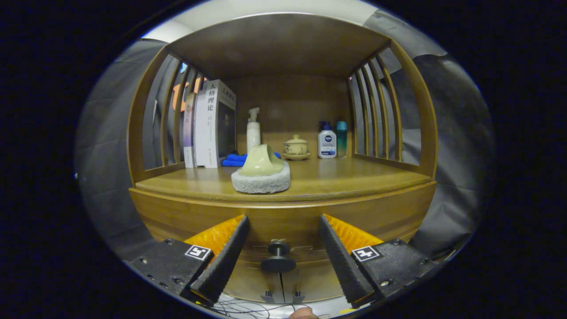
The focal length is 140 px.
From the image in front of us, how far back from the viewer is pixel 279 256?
0.111 metres

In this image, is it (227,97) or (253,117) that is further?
(253,117)

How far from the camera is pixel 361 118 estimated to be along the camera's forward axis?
0.406m

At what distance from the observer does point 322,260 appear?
0.151 meters

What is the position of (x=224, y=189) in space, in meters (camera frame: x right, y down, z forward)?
(-0.081, 0.041, 0.167)

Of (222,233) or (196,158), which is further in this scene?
(196,158)

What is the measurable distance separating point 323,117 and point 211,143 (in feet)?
1.224

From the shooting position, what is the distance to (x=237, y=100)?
0.455 meters

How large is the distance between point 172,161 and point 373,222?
43.7cm

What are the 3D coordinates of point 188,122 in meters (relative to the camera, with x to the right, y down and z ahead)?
(-0.262, -0.118, 0.297)

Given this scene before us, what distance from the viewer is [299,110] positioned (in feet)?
1.539

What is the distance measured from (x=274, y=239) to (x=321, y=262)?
93mm

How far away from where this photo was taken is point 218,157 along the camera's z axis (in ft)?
1.081

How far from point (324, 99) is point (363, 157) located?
0.891ft

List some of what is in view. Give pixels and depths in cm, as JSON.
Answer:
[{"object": "desk", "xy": [354, 179], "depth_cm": 19.8}, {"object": "blue cloth", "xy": [234, 159], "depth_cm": 34.3}, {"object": "white lotion bottle", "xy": [327, 141], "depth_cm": 44.7}, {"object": "small lidded cup", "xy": [296, 146], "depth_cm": 40.6}, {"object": "dark round drawer knob", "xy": [278, 262], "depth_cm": 10.5}, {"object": "white pump bottle", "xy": [253, 130], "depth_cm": 43.2}]

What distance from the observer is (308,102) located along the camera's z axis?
464mm

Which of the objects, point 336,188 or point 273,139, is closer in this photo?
point 336,188

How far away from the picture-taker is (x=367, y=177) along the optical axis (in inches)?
7.99
